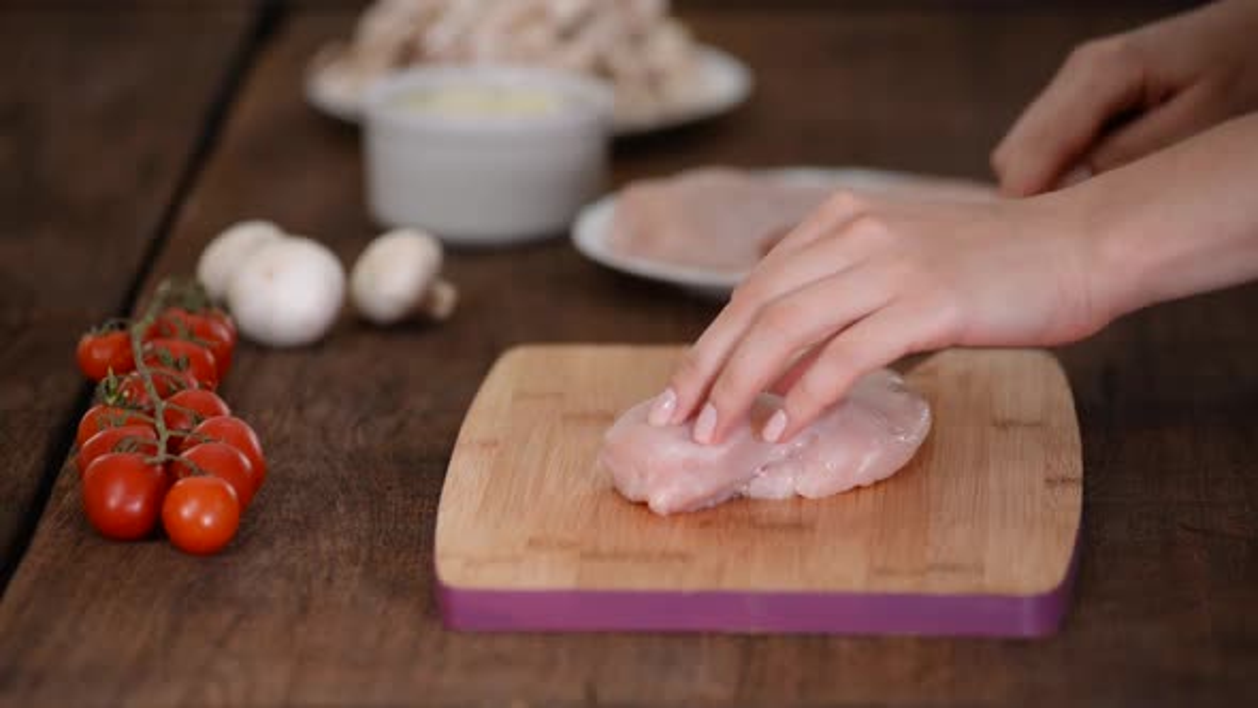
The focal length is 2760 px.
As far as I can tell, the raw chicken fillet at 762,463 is one hundred eight centimetres from the camera.
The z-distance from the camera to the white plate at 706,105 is one hundred sixty centimetres.
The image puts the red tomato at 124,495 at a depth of one hundred seven centimetres.
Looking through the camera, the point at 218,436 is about one hundred eleven centimetres away.
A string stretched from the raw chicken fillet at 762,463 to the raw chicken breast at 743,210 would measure thirty centimetres.
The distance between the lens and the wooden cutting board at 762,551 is one hundred four centimetres.
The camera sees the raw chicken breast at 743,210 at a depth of one hundred thirty-six centimetres.
